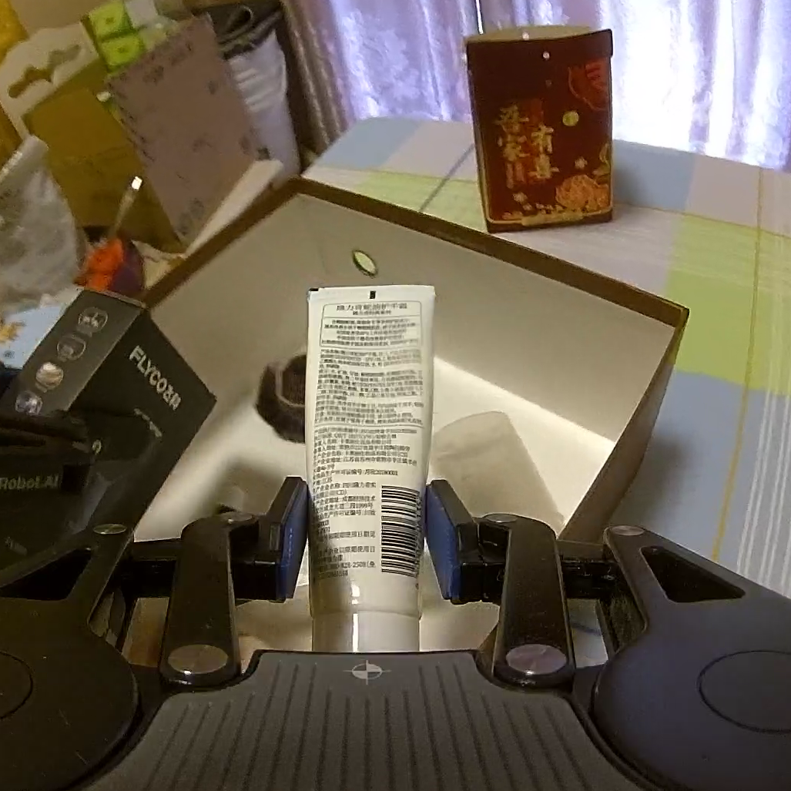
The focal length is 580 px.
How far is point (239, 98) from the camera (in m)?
1.244
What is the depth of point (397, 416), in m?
0.125
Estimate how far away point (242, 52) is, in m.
1.233
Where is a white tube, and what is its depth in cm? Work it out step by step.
Position in the image: (367, 430)
Edge pixels: (306, 466), (428, 469)
Apparent size = sqrt((428 - 306)^2 + (469 - 466)^2) = 122 px
Real size: about 2.7 cm
Distance = focal length * real size / apparent size = 580 * 2.7 / 122 = 12.8 cm
